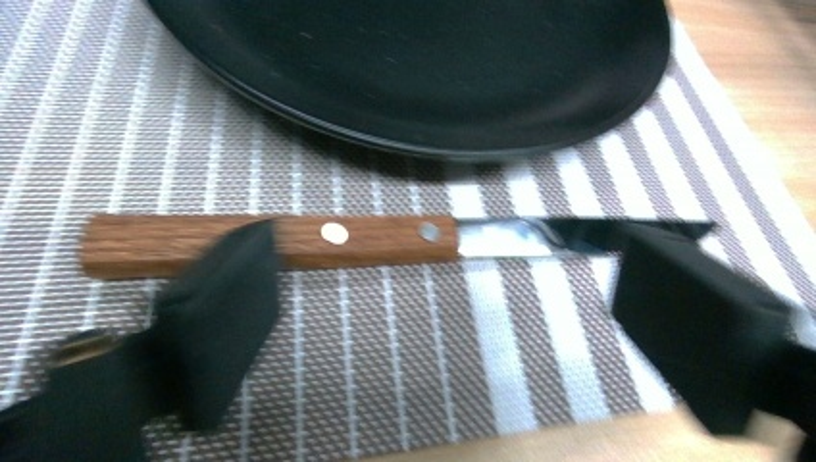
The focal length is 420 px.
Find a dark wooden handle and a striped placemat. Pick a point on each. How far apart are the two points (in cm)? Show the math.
Dark wooden handle: at (137, 245), depth: about 10.3 cm
Striped placemat: at (430, 355), depth: about 11.6 cm
Gap in the image plane: about 7.9 cm
Depth gap = 11.6 - 10.3 = 1.3 cm
Total distance = sqrt(gap in the image plane^2 + depth gap^2) = sqrt(7.9^2 + 1.3^2) = 8.0 cm
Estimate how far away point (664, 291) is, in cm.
7.4
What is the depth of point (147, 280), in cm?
11.1
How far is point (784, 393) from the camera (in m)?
0.060
